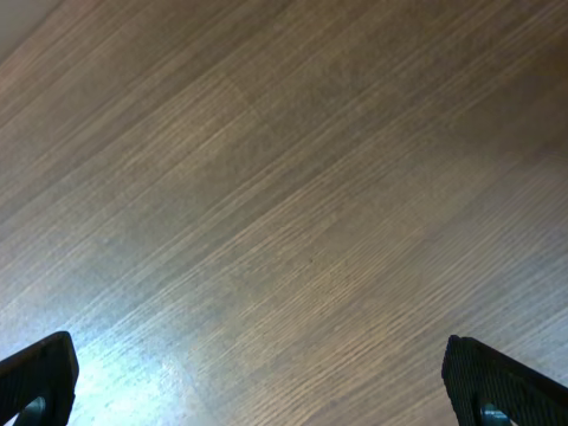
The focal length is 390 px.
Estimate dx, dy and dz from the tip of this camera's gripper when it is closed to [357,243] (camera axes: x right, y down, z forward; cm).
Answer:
(5.7, -1.3, 18.7)

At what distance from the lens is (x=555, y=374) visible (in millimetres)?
264

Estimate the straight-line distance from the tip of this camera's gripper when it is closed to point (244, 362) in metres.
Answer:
0.21

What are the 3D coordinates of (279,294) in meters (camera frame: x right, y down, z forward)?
(-0.003, 0.060, 0.287)

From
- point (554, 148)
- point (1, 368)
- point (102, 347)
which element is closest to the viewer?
point (1, 368)

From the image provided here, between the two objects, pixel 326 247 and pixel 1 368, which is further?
pixel 326 247

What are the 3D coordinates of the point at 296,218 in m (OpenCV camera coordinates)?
(0.009, 0.004, 0.288)

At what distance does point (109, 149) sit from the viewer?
0.31 m

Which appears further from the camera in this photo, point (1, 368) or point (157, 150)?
point (157, 150)

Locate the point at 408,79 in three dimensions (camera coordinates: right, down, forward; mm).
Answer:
(91, -97, 282)

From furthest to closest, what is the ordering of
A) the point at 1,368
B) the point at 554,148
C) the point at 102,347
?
the point at 102,347 → the point at 554,148 → the point at 1,368

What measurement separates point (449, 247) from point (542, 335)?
0.08m

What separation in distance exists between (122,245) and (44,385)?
23.8 centimetres

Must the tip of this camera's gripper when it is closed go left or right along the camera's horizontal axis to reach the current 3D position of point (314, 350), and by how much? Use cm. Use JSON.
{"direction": "right", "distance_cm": 2.6}

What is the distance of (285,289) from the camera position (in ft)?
0.94

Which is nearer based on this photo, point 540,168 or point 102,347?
point 540,168

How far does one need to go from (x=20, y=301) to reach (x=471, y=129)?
14.97 inches

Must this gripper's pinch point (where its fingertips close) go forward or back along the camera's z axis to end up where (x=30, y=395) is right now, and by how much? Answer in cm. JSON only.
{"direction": "back", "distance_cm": 2.1}

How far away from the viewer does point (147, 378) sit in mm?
297

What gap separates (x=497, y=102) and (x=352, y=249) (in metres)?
0.15

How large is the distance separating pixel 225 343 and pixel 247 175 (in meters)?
0.13

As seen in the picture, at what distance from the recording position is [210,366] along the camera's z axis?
0.29 metres

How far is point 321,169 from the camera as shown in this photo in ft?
0.94

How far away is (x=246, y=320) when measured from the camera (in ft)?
0.95

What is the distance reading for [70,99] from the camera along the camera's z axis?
1.028 feet

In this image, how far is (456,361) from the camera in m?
0.09

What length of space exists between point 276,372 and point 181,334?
78mm
